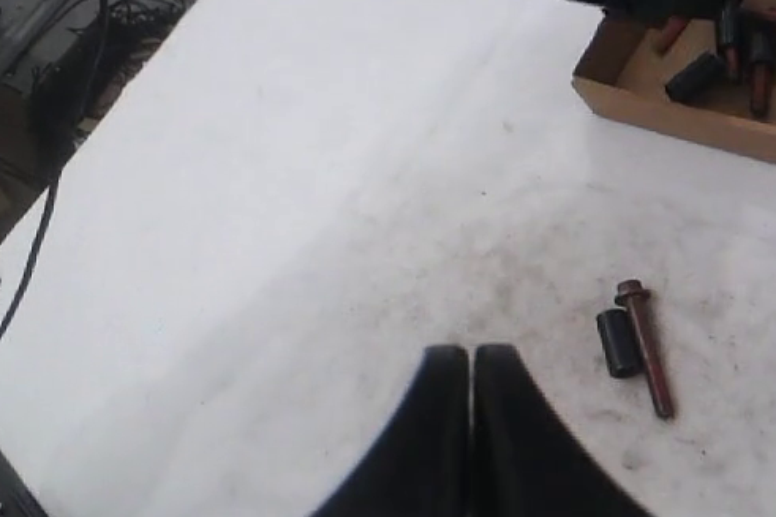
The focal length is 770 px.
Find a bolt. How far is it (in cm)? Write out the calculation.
Location: (632, 294)
Opposite edges: (627, 282), (674, 411)
Span in the image = √((674 − 627)² + (411 − 282)²) = 137 px
Real span ≈ 7.1 cm
Distance from the camera = focal length × real span ÷ span in the image = 770 × 7.1 ÷ 137 = 39.9 cm
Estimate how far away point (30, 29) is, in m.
2.73
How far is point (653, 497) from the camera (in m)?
0.39
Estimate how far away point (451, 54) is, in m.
0.62
